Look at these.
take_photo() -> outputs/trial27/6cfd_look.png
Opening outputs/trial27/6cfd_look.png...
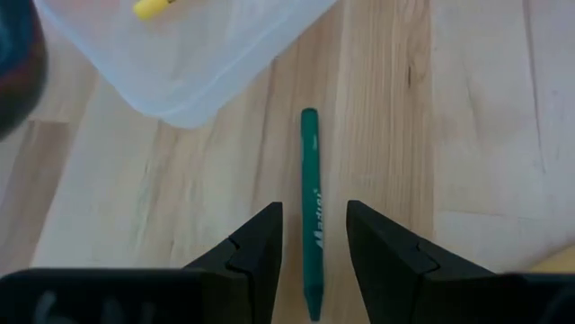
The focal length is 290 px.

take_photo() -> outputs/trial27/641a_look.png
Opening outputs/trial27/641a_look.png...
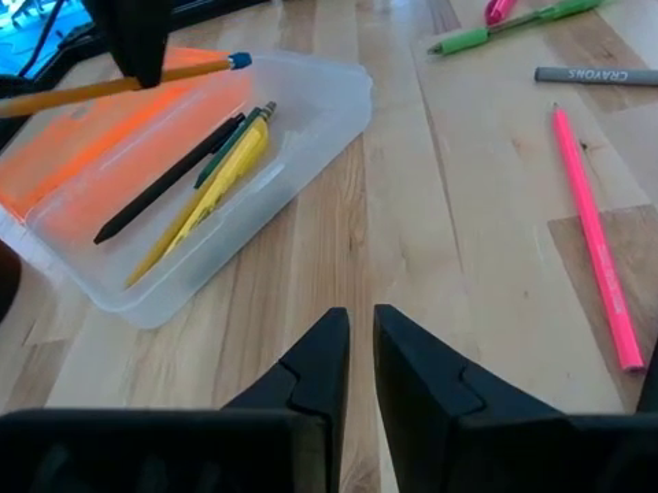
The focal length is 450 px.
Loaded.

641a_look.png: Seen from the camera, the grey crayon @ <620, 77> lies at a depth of 0.268 meters.
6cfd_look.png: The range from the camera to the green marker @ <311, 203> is 0.125 meters.
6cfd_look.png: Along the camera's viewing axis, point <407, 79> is 0.139 meters out.
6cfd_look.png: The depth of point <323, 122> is 0.137 meters.
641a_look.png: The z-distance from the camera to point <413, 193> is 0.257 meters.
